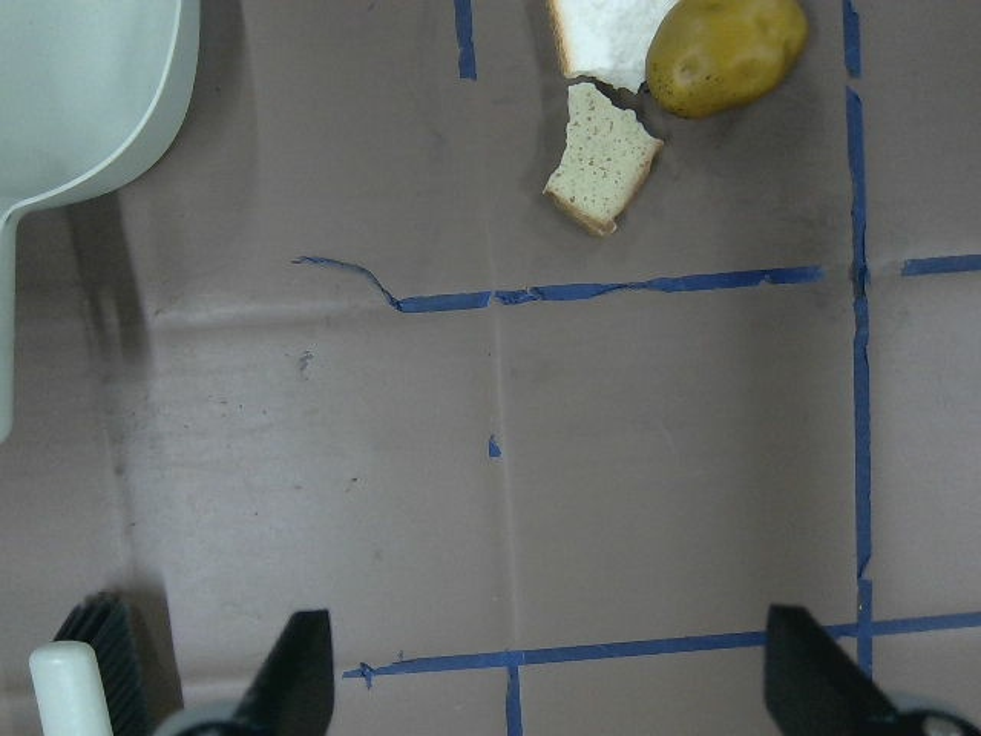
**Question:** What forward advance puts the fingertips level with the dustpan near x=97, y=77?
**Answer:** 11.6 inches

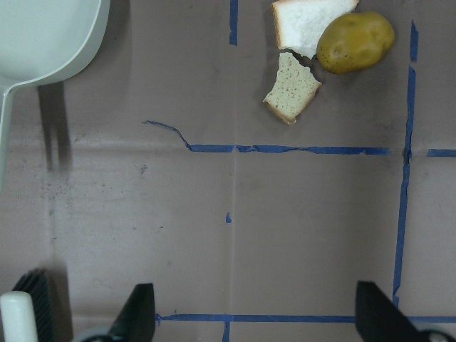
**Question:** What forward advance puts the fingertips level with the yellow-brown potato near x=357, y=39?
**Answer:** 9.5 inches

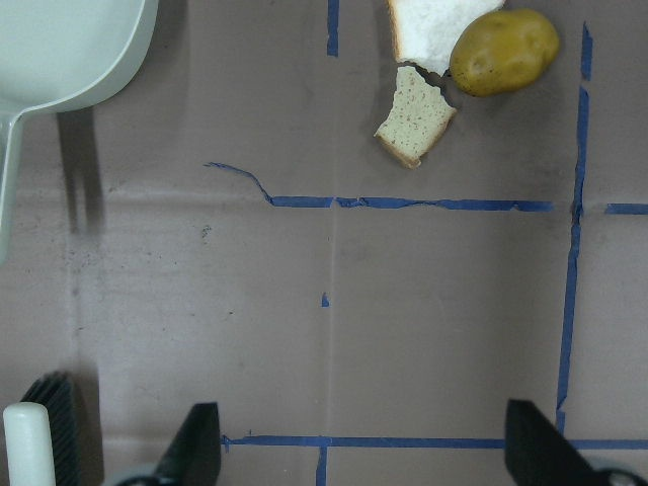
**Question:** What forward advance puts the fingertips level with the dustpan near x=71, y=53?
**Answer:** 11.5 inches

